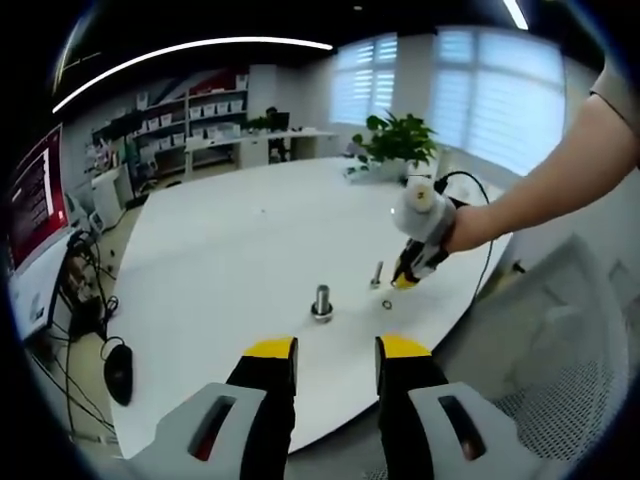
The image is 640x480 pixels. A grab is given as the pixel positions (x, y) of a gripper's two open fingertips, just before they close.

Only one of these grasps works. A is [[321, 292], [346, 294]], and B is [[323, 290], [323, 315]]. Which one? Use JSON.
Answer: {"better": "B", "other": "slips"}

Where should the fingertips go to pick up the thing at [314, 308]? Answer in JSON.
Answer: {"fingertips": [[309, 301], [335, 303]]}

